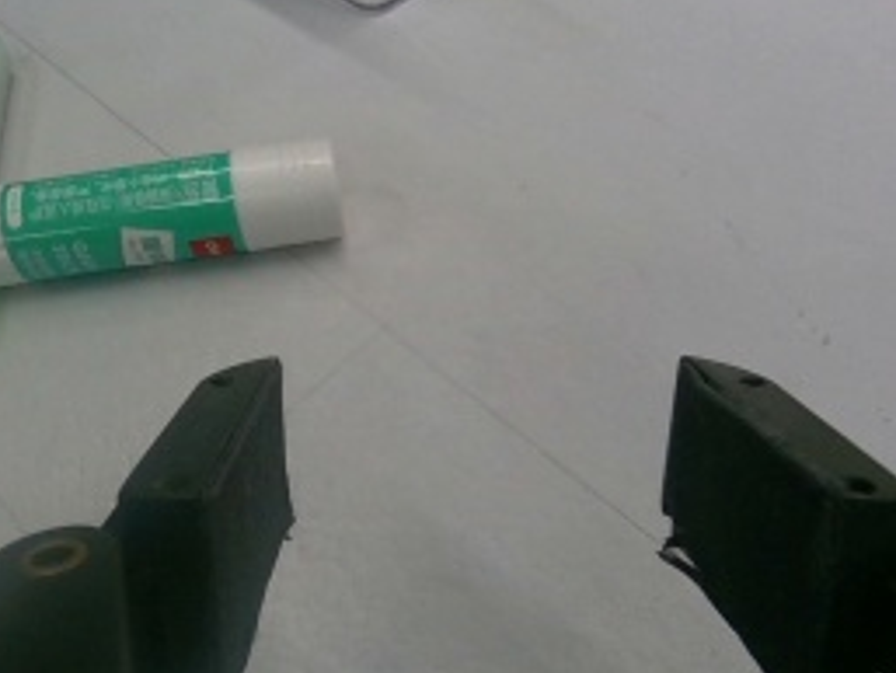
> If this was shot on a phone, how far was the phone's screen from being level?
approximately 34°
